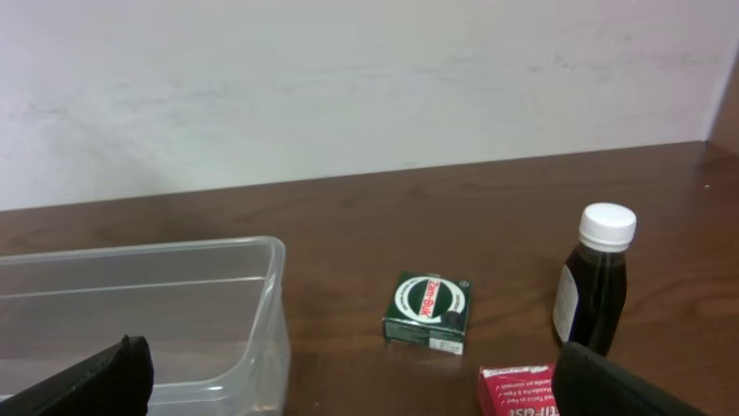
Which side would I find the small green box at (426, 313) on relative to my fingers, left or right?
right

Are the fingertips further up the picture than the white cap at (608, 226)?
no

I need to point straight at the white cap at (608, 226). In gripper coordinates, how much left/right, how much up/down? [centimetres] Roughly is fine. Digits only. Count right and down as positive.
16, 3

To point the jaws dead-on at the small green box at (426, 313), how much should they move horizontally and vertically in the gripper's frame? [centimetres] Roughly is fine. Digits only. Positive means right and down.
6, 12

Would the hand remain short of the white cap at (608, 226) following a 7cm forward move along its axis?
yes

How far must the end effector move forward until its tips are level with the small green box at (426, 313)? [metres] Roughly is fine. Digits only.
0.19

